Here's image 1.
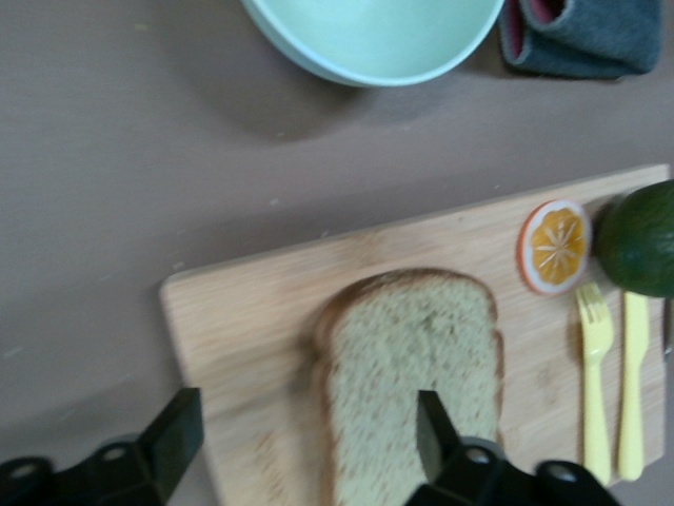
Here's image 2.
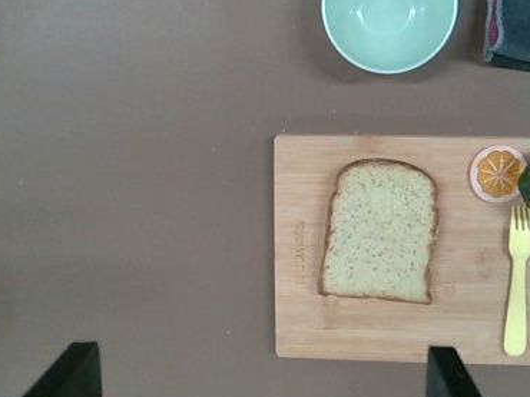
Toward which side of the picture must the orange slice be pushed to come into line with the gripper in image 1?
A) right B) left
B) left
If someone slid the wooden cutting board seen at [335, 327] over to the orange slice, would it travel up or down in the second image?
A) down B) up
B) up
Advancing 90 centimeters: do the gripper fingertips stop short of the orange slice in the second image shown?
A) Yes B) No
B) No
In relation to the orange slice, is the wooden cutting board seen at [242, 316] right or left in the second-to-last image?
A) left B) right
A) left
